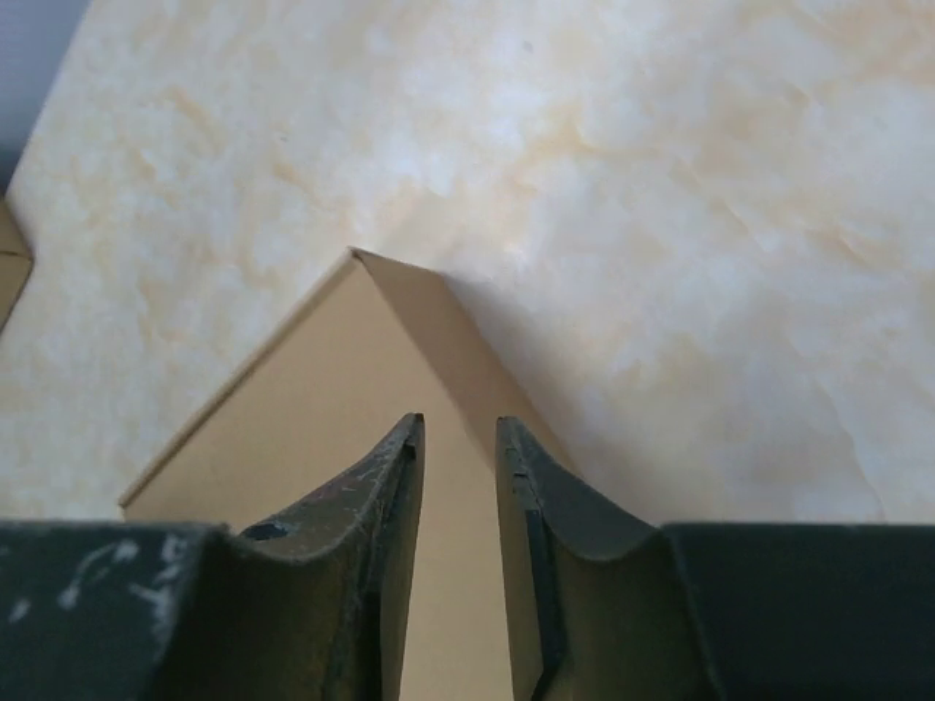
- How far ahead of the fingertips, along the approach axis, is the box at (294, 440)? A rough figure will do. Use a full sentence.
- Looking down the gripper's axis, the fingertips are behind the box at (294, 440) by 35mm.
- Should the hand be moved left or right to match up with the box at (294, 440)? Use a full sentence.
- Measured against the claw, the box at (294, 440) lies left.
